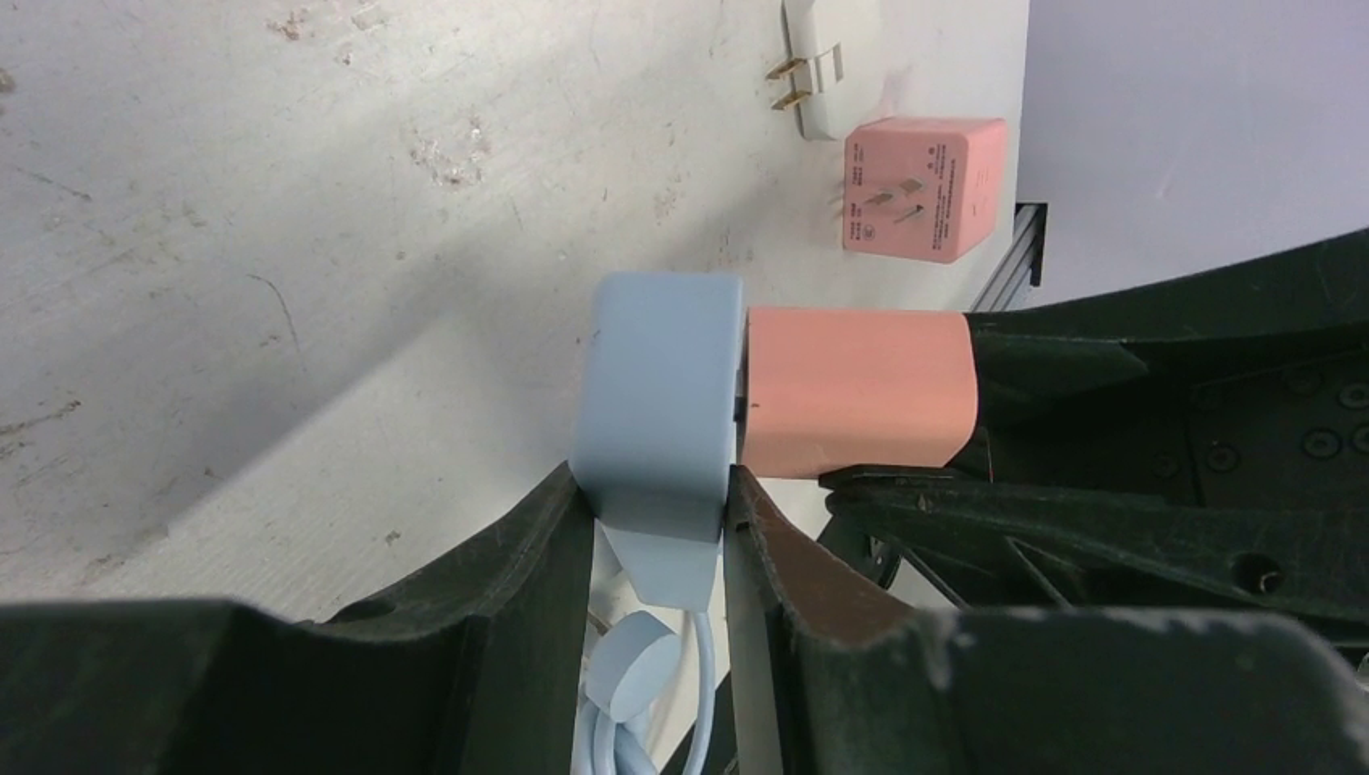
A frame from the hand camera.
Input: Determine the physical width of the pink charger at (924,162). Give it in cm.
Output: about 7.9 cm
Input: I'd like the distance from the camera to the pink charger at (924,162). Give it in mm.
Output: about 318 mm
